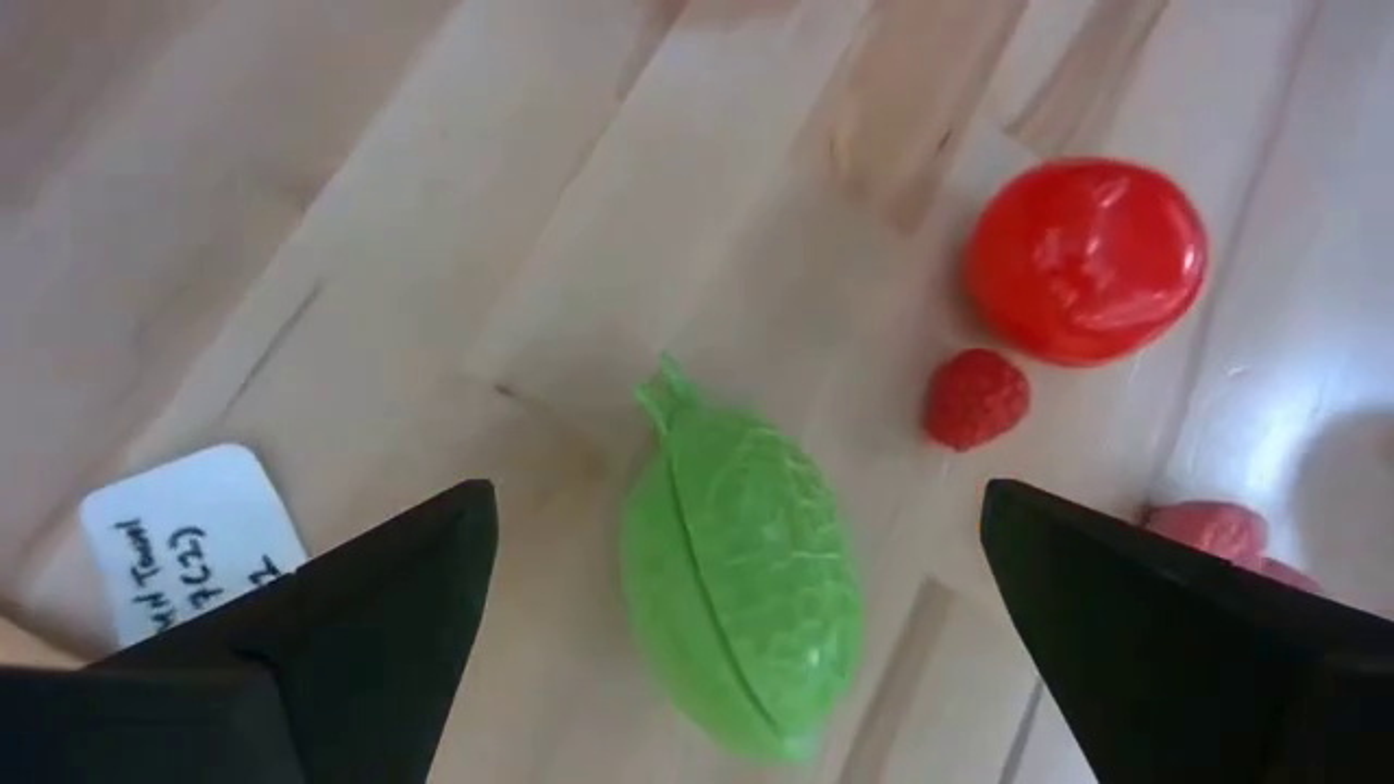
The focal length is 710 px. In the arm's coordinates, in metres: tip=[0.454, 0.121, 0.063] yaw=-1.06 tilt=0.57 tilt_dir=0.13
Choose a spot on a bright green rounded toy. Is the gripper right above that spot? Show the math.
Bright green rounded toy: at (743, 597)
Spot straight below the gripper: (720, 509)
Offset right in the picture: about 0.003 m
Offset up in the picture: about -0.014 m
Picture right, in the arm's axes = (cos(yaw), sin(yaw)) = (cos(-1.06), sin(-1.06)) = (0.489, -0.872)
Picture up, in the arm's axes = (-sin(yaw), cos(yaw)) = (0.872, 0.489)
Move = offset right * picture right + offset up * picture up = 0.003 * (0.489, -0.872) + (-0.014) * (0.872, 0.489) = (-0.011, -0.009) m
Target = tip + move = (0.454, 0.121) + (-0.011, -0.009) = (0.443, 0.112) m
Distance to move = sqrt((-0.011)^2 + (-0.009)^2) = 0.014 m
Lined up (within 0.02 m)? 0.014 < 0.02, so yes
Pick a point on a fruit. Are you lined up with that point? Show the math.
Fruit: at (1085, 247)
Spot straight below the gripper: (720, 509)
Offset right in the picture: about 0.092 m
Offset up in the picture: about 0.062 m
Picture right, in the arm's axes = (cos(yaw), sin(yaw)) = (cos(-1.06), sin(-1.06)) = (0.489, -0.872)
Picture up, in the arm's axes = (-sin(yaw), cos(yaw)) = (0.872, 0.489)
Move = offset right * picture right + offset up * picture up = 0.092 * (0.489, -0.872) + 0.062 * (0.872, 0.489) = (0.099, -0.050) m
Target = tip + move = (0.454, 0.121) + (0.099, -0.050) = (0.553, 0.071) m
Distance to move = sqrt(0.099^2 + (-0.050)^2) = 0.111 m
Lined up (within 0.02 m)? 0.111 >= 0.02, so no
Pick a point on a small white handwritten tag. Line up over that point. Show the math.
Small white handwritten tag: at (190, 532)
Spot straight below the gripper: (720, 509)
Offset right in the picture: about -0.103 m
Offset up in the picture: about -0.005 m
Picture right, in the arm's axes = (cos(yaw), sin(yaw)) = (cos(-1.06), sin(-1.06)) = (0.489, -0.872)
Picture up, in the arm's axes = (-sin(yaw), cos(yaw)) = (0.872, 0.489)
Move = offset right * picture right + offset up * picture up = -0.103 * (0.489, -0.872) + (-0.005) * (0.872, 0.489) = (-0.055, 0.087) m
Target = tip + move = (0.454, 0.121) + (-0.055, 0.087) = (0.399, 0.208) m
Distance to move = sqrt((-0.055)^2 + 0.087^2) = 0.103 m
Already lined up (within 0.02 m)? 0.103 >= 0.02, so no
